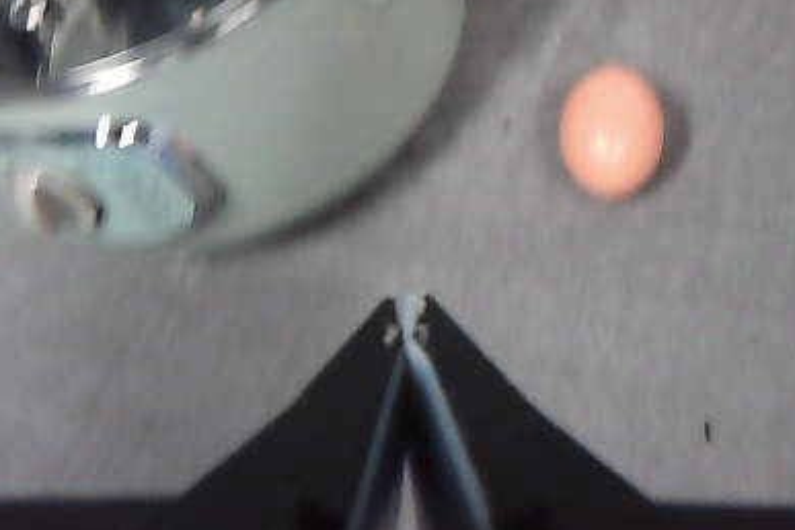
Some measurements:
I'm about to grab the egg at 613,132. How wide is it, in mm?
About 43 mm.
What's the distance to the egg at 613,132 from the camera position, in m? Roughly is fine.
About 0.37 m.
